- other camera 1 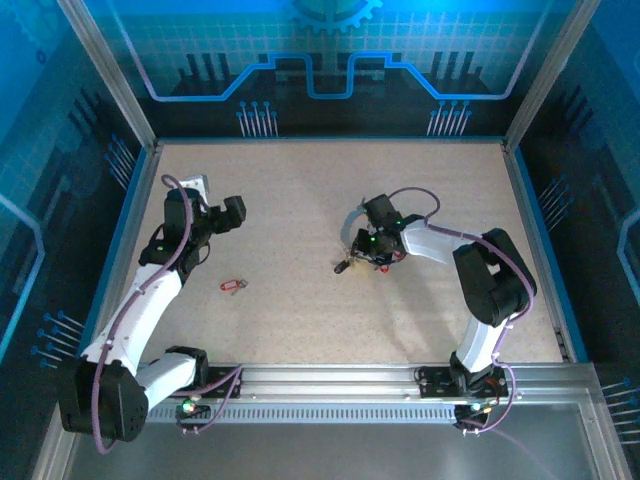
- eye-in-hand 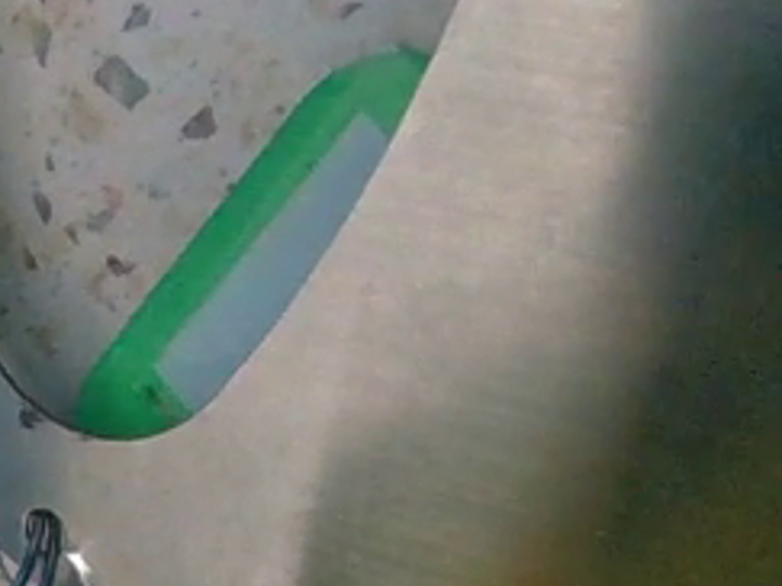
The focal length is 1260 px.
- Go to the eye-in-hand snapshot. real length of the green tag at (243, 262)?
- About 0.040 meters
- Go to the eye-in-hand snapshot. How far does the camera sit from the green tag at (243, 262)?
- About 0.098 meters
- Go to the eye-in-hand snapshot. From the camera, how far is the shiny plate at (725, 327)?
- About 0.081 meters
